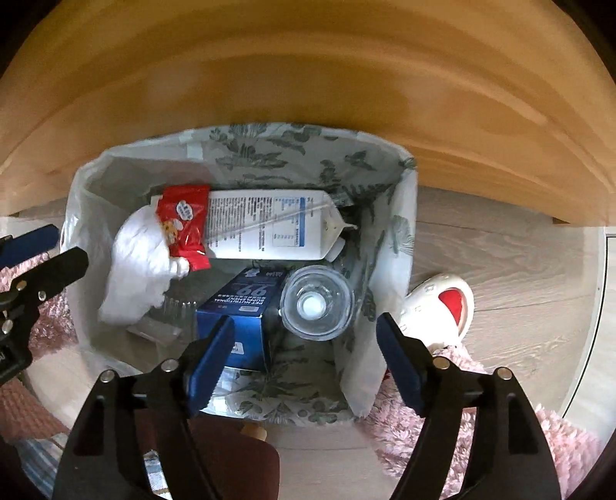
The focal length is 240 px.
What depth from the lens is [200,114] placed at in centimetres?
11.5

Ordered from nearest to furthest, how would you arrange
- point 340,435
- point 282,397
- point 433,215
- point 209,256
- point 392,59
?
point 392,59, point 282,397, point 209,256, point 433,215, point 340,435

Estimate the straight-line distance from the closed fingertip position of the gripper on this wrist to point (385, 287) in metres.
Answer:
0.048

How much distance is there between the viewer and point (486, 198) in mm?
316

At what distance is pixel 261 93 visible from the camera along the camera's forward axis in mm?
101

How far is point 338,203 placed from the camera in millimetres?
227

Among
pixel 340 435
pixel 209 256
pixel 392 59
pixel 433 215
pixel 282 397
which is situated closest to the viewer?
pixel 392 59

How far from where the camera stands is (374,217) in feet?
0.593

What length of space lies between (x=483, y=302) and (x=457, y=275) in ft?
0.365

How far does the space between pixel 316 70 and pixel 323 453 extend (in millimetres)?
571

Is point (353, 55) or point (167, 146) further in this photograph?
point (167, 146)

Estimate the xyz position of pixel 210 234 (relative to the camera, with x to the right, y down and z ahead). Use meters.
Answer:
(-0.094, -0.021, 0.218)

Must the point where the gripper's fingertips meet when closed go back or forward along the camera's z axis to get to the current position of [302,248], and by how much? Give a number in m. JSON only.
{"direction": "forward", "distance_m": 0.096}

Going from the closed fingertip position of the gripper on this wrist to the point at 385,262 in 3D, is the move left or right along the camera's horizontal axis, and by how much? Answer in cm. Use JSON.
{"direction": "right", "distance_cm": 4.5}

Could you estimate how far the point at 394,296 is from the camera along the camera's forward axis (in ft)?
0.418

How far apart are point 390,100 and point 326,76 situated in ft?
0.123

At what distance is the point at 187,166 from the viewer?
0.172 metres

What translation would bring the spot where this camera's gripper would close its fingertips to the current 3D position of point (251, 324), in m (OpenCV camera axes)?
(-0.041, 0.014, 0.035)

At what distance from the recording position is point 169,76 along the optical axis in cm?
7.5

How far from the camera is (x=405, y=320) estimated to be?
0.283 metres

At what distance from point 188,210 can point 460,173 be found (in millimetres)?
265

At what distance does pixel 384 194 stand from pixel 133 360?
0.863 feet

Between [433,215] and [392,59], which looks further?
[433,215]

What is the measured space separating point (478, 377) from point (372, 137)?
13.7 centimetres

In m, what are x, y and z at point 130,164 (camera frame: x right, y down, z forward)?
(-0.154, -0.079, 0.155)

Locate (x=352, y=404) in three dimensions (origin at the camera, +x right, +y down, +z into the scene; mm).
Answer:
(33, 105, 142)

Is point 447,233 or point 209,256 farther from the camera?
point 447,233
